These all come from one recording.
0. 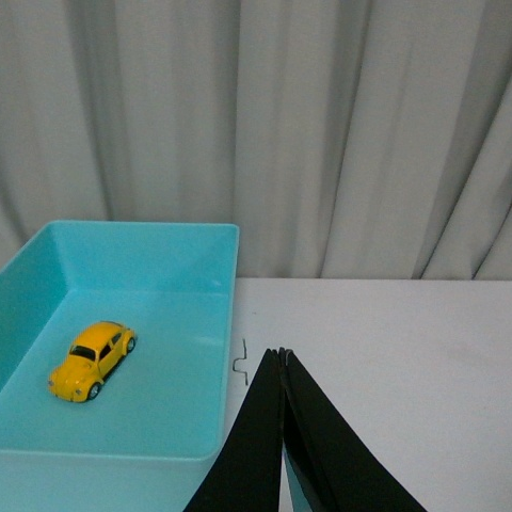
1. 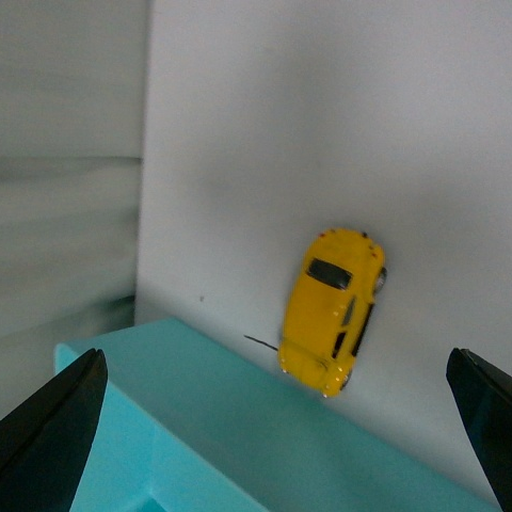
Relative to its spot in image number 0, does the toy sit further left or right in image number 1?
right
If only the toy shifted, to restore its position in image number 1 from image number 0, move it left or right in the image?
right
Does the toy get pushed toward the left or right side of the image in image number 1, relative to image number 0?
right
